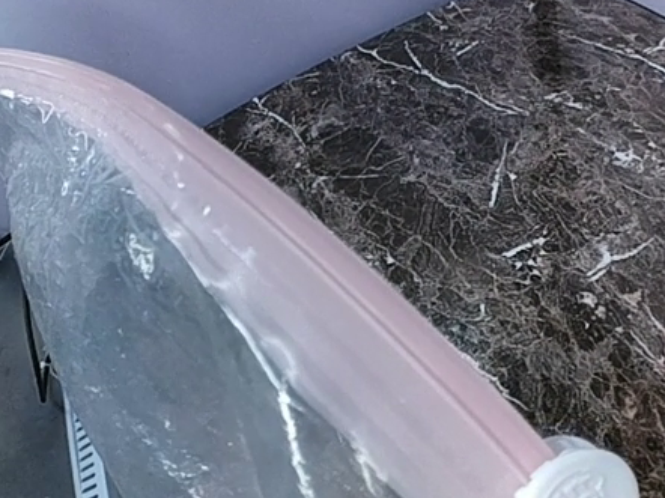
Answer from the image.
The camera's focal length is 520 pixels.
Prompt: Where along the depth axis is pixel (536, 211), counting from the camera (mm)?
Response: 419 millimeters.

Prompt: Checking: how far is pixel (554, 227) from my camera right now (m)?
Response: 0.403 meters.

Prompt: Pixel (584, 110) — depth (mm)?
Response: 473 millimeters.

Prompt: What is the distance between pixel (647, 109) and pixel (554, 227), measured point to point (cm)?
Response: 19.2 centimeters.

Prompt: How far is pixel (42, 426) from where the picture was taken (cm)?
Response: 44.6 centimeters.

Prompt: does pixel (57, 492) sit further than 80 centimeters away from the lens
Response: No.

